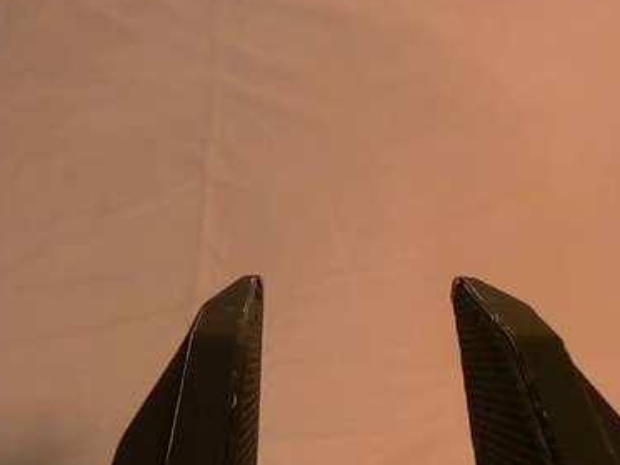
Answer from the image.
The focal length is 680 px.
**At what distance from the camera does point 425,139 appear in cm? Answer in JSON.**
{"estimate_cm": 55.7}

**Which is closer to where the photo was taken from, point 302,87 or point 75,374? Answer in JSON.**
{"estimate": "point 75,374"}

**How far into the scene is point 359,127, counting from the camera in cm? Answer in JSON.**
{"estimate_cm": 57.1}

